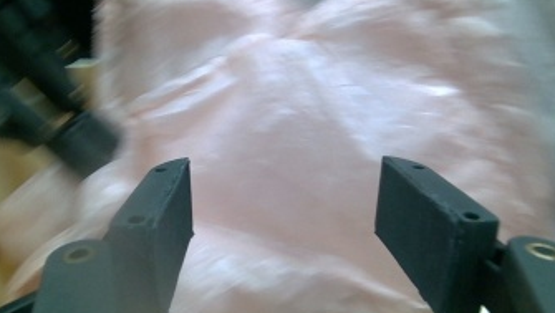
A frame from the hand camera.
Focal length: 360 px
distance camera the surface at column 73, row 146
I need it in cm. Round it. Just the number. 17
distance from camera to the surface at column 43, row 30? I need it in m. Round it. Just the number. 0.17
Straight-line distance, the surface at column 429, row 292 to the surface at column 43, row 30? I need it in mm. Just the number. 200
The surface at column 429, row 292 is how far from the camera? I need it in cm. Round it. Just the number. 8
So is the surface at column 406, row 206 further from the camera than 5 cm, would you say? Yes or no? yes
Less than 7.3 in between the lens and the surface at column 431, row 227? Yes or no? yes
